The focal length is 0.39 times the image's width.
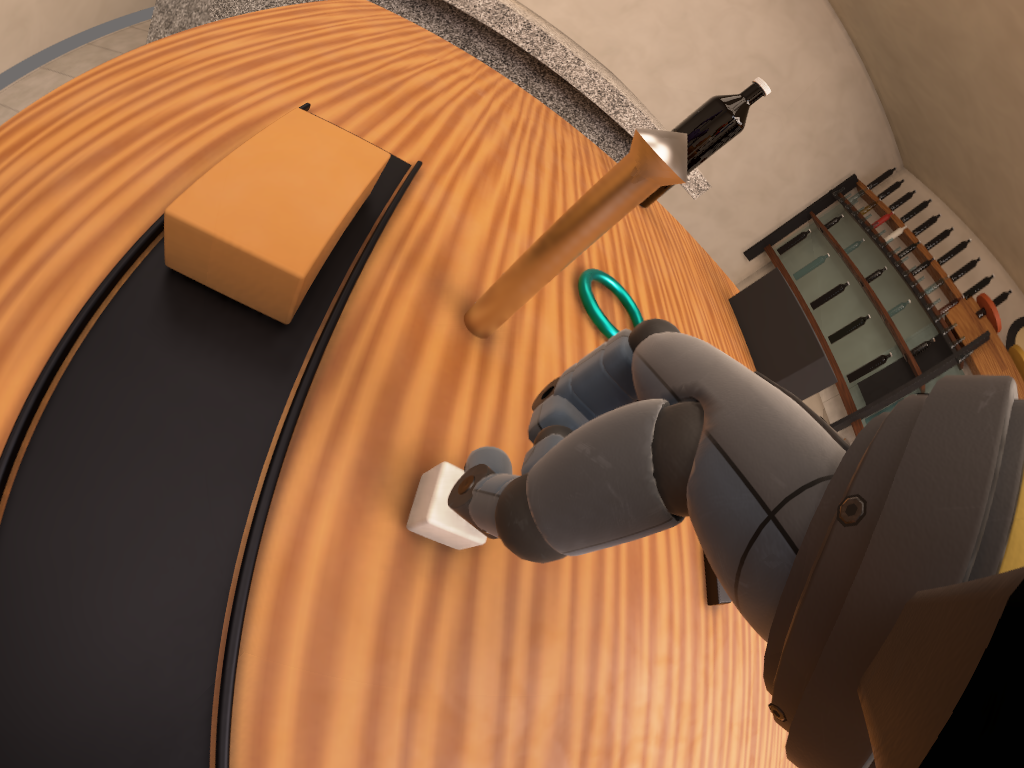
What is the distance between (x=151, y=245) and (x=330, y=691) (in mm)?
202

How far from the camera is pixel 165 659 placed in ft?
0.230

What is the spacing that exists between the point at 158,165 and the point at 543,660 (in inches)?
12.98

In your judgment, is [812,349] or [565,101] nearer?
[812,349]

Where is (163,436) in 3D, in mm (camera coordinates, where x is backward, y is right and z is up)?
(-104, -126, -19)

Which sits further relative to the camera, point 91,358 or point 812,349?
point 812,349

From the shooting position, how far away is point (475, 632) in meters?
0.146

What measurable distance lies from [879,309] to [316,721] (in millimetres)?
4279

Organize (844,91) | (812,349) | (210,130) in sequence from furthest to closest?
(844,91)
(812,349)
(210,130)

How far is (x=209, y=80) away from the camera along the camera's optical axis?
0.573ft

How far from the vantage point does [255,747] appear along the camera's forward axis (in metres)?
0.072

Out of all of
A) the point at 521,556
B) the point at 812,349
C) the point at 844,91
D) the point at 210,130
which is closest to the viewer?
the point at 521,556

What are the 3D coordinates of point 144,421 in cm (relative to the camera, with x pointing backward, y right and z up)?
(-10.0, -13.4, -1.4)

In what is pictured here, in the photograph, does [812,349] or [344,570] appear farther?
[812,349]

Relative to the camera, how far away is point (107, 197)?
0.355 ft

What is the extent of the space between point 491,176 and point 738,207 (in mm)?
4440

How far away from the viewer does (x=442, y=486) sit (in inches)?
5.78

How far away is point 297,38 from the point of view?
267 mm

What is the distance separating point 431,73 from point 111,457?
537mm

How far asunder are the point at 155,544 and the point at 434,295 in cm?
18.7

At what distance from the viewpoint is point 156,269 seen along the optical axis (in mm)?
121

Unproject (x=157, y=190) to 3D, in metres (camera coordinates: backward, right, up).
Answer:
(-0.130, -0.185, 0.101)

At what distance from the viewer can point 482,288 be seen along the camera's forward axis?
25.3 centimetres
